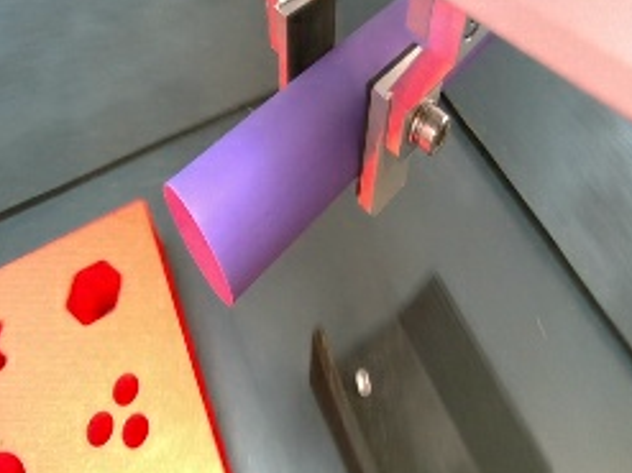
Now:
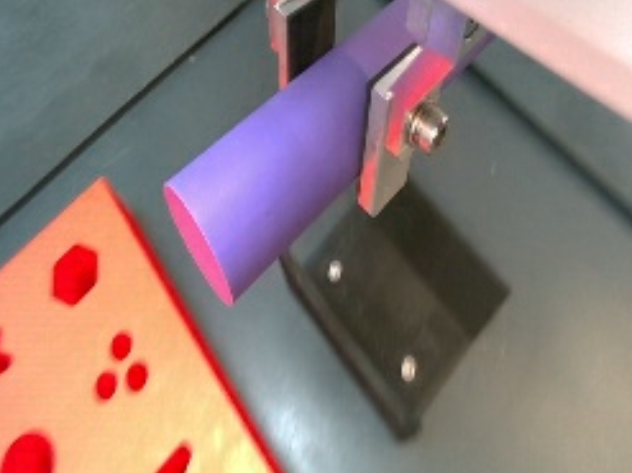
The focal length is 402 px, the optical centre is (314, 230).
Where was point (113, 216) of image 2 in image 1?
[147, 244]
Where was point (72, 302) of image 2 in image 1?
[85, 322]
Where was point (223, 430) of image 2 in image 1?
out of view
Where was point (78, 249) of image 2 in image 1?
[103, 265]
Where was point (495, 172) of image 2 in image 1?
[543, 331]
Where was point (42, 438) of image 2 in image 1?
[19, 465]
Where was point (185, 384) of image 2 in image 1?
[186, 459]
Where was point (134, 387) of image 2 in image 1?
[130, 442]
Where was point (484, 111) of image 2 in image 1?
[539, 263]
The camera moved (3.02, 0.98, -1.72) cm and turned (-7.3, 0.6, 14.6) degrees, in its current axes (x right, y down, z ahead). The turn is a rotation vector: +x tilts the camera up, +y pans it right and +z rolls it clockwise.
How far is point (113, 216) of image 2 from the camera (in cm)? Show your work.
Match in image 1: (147, 244)
Lens distortion: small
Without the rotation = (147, 244) rotated by (7.3, -0.6, -14.6) degrees = (145, 236)
Shift in x = 145 - 113 = 32 px
Pixels from centre = 145 - 314 = -169 px
Depth = (focal length * move right - pixels from centre * move ahead) / shift = (402 * 3.02 - (-169) * (-1.72)) / 32 = (1214.04 - 290.68) / 32 = 923.36 / 32 = 28.9 cm
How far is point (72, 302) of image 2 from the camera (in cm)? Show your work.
Match in image 1: (85, 322)
Lens distortion: small, but non-square pixels can throw off triangulation
Estimated depth ≈ 28.3 cm
